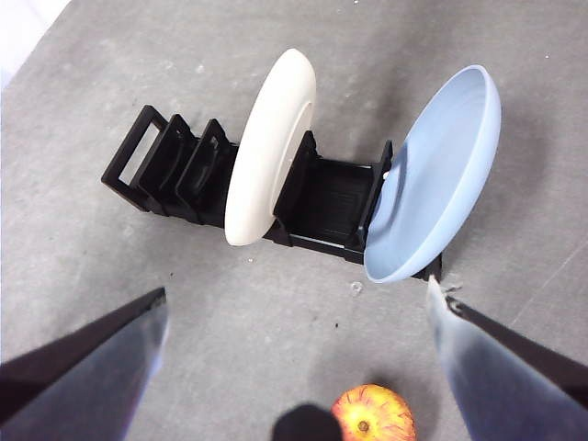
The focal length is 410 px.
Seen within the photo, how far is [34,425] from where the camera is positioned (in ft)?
0.237

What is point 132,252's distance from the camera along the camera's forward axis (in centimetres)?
53.7

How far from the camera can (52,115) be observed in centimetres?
71.1

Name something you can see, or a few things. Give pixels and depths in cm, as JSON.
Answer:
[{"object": "apple", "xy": [371, 414], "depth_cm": 32.2}]

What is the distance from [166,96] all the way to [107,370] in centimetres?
62.3

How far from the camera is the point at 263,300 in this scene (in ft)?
1.494

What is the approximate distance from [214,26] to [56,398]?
721 mm

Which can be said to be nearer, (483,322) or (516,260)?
(483,322)

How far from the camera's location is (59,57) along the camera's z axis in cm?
78.7

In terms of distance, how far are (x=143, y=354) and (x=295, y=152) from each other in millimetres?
312

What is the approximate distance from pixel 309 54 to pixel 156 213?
0.314 meters

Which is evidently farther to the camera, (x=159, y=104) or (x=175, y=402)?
(x=159, y=104)

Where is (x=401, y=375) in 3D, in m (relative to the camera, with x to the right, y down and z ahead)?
(0.093, 0.145, 0.385)

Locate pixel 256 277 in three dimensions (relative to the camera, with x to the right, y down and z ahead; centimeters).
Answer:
(-5.1, 6.6, 47.1)

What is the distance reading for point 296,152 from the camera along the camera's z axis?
0.433m

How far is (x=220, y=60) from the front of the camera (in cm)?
65.4

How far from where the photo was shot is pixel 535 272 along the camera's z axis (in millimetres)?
391

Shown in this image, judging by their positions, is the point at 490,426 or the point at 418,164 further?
the point at 418,164
